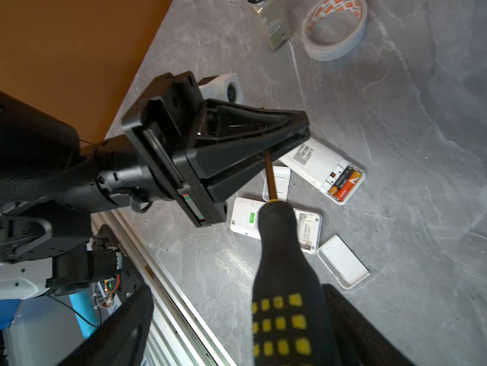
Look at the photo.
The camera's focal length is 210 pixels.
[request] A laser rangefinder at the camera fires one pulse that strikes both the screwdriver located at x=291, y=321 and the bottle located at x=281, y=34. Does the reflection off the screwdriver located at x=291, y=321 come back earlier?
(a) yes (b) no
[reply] a
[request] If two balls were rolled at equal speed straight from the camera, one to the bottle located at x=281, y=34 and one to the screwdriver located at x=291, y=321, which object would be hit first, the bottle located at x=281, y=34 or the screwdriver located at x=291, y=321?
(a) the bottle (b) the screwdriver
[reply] b
